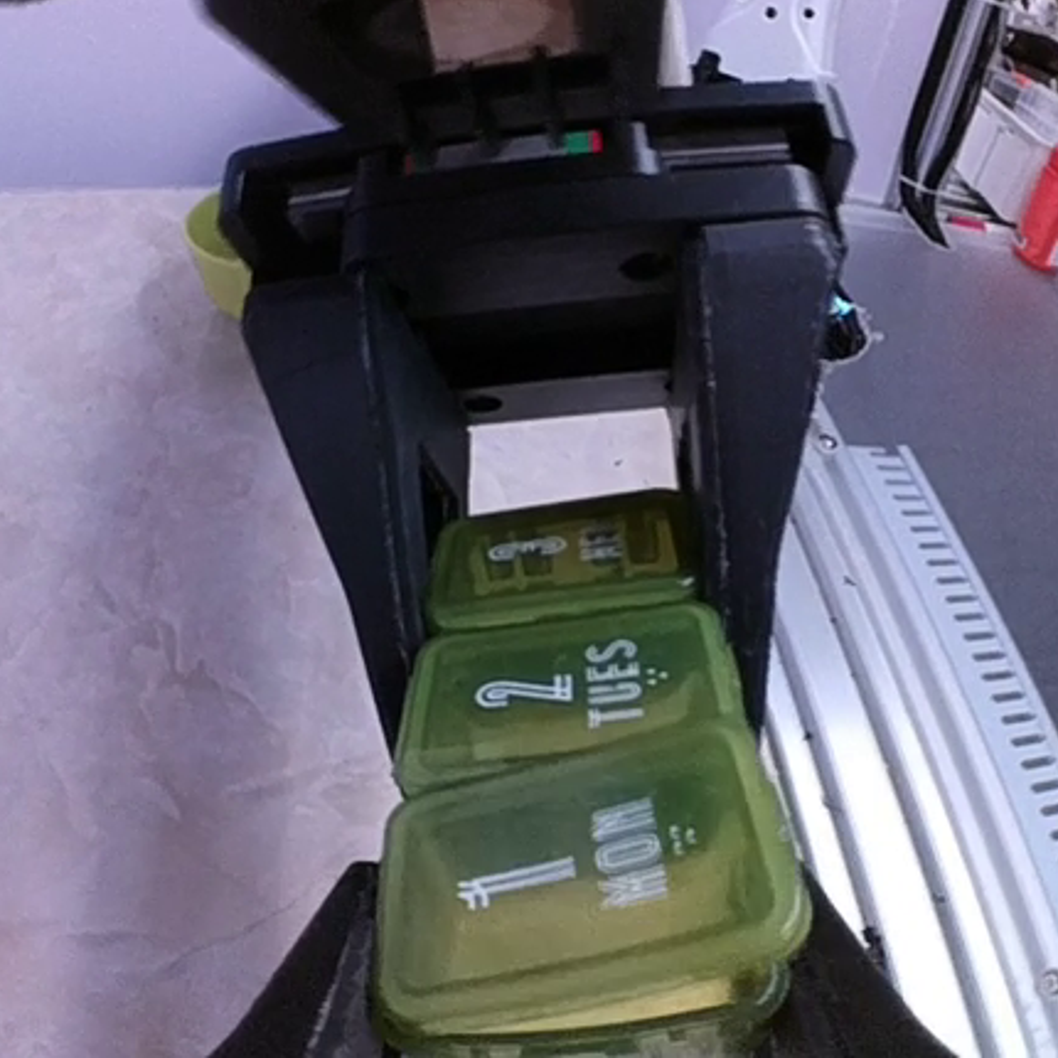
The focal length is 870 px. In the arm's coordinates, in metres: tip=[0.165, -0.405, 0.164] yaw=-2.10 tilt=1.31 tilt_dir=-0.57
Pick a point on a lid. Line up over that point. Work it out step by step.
Lid: pixel (500, 700)
Where the gripper would land: (571, 899)
Gap right in the image ≈ -0.010 m
Gap up in the image ≈ 0.019 m
Image right, in the arm's axes = (cos(yaw), sin(yaw)) = (cos(-2.10), sin(-2.10)) = (-0.505, -0.863)
Image up, in the arm's axes = (-sin(yaw), cos(yaw)) = (0.863, -0.505)
Move = gap right × image right + gap up × image up = -0.010 × (-0.505, -0.863) + 0.019 × (0.863, -0.505) = (0.021, -0.001) m
Target = tip + move = (0.165, -0.405) + (0.021, -0.001) = (0.186, -0.406) m
Length of the move = √(0.021² + (-0.001)²) = 0.021 m
Lined up before the move (within 0.02 m)? 0.021 ≥ 0.02, so no
